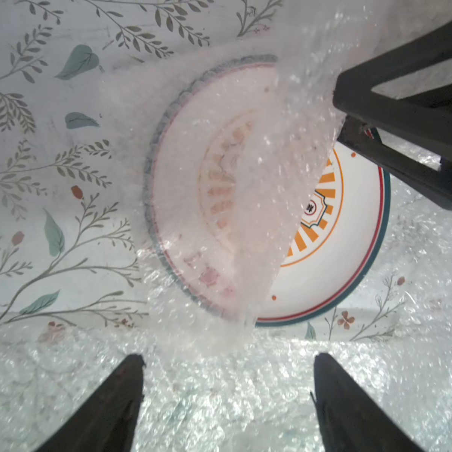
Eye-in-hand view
How far do I shift left or right to line up with the plate near <205, 127>?
[A] right: 22 mm [B] left: 22 mm
B
How big is the gap between the gripper tips and the small dark flower motif near <346, 321>?
[A] 88 mm [B] 139 mm [C] 222 mm
B
how far forward along the gripper's axis is the plate near <205, 127> relative to the finger tips
[A] 135 mm [B] 92 mm
A
